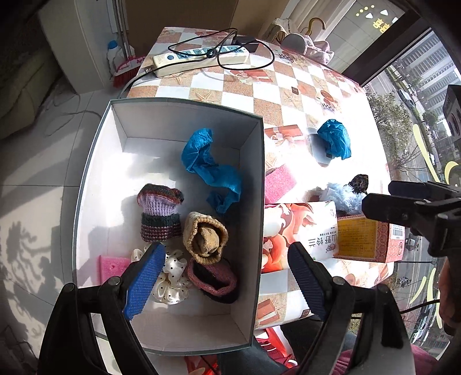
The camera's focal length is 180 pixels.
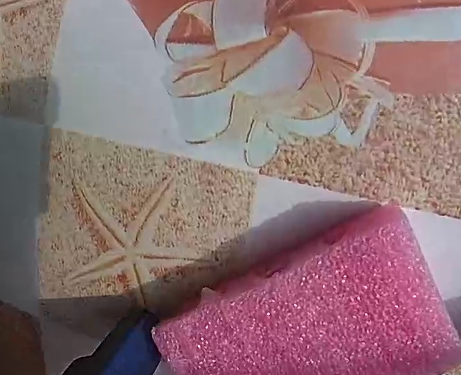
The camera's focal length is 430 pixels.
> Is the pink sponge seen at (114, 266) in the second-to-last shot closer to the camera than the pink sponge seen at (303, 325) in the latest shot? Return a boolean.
False
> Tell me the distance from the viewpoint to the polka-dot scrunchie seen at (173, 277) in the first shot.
About 7.8 inches.
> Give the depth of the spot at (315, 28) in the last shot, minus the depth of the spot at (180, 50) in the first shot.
-8.7 inches.
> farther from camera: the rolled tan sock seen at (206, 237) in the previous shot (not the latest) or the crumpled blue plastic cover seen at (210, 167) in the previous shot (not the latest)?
The crumpled blue plastic cover.
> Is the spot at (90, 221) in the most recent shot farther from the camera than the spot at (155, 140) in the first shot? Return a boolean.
False
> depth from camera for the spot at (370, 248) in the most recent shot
About 3.4 inches.
